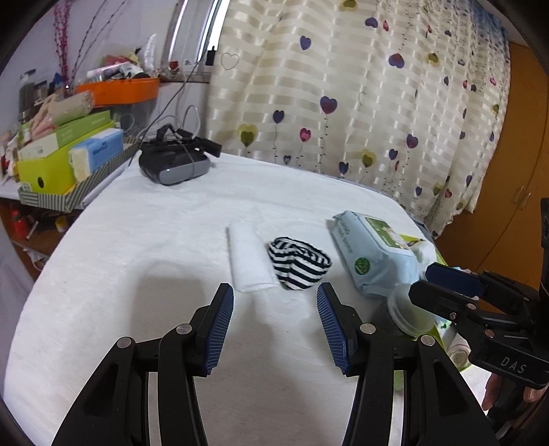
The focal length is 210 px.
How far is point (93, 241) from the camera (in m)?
0.21
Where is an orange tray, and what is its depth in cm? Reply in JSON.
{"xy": [124, 90], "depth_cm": 38.3}
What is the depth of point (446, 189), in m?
0.80
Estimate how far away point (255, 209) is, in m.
0.36
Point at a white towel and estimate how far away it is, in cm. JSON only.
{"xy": [252, 270], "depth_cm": 23.4}
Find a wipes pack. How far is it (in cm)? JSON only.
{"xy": [380, 260], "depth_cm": 24.4}
